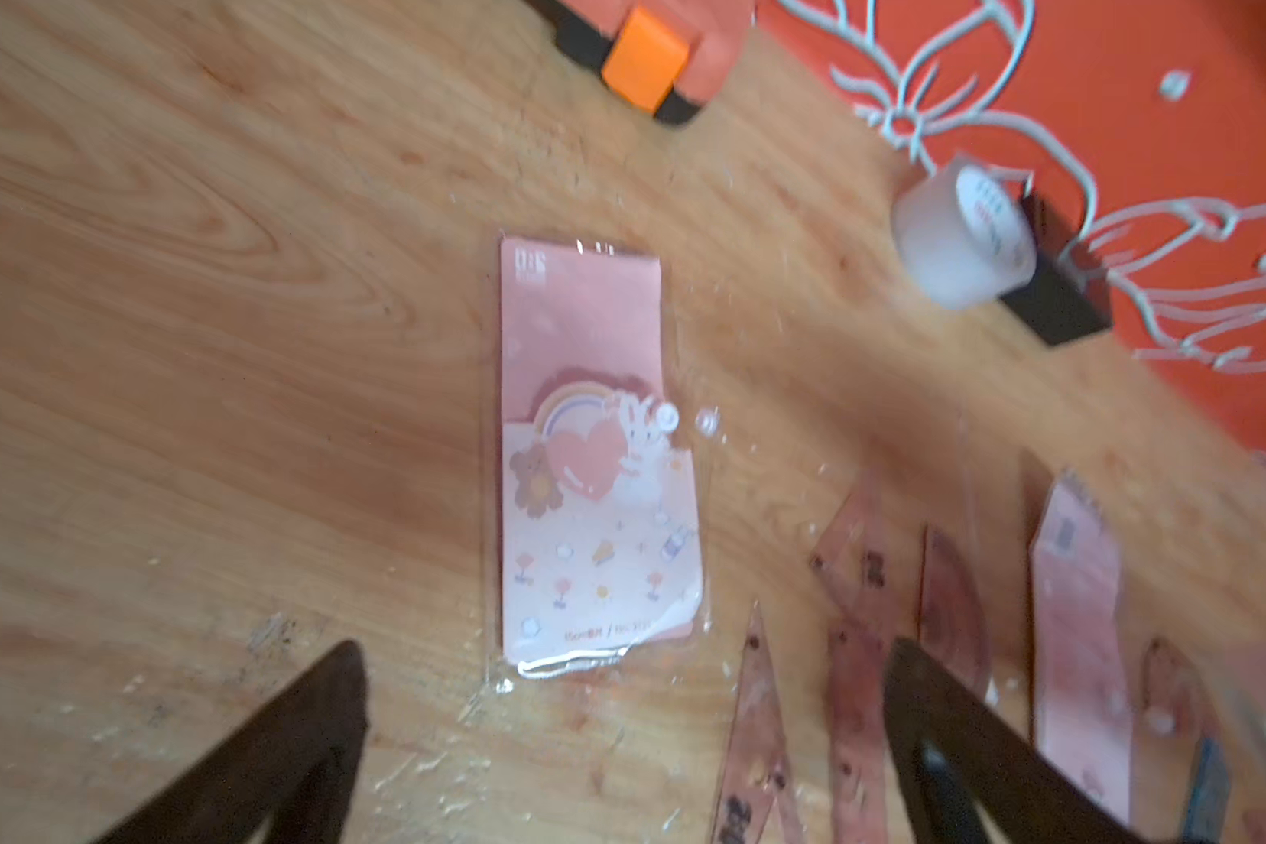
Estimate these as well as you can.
Can you see whether the pink ruler set pouch @ (600, 521) or the tape roll @ (962, 235) is farther from the camera?
I'd go with the tape roll.
Can you estimate how wide the pink ruler set pouch @ (600, 521) actually is?
Maybe 78 mm.
Actual length of the pink ruler set pouch @ (600, 521), please.
About 166 mm.
